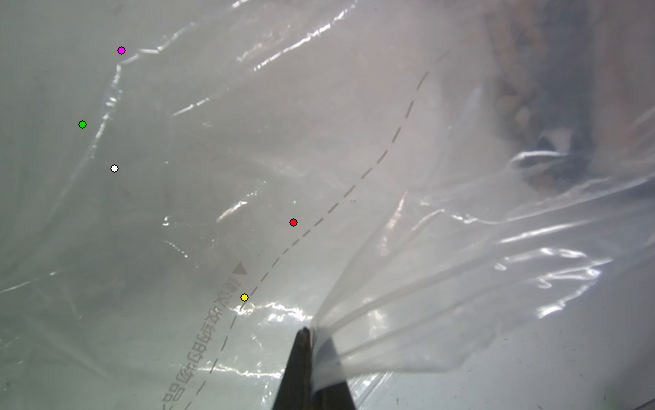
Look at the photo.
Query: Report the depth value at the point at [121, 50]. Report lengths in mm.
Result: 144 millimetres
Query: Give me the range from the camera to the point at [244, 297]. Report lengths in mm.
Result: 166 millimetres
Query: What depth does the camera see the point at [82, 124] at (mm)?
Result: 136 millimetres
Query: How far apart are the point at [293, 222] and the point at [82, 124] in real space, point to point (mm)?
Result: 133 millimetres
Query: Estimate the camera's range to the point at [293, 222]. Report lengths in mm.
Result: 180 millimetres
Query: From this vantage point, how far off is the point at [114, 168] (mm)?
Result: 141 millimetres
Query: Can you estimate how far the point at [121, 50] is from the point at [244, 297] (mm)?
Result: 160 millimetres
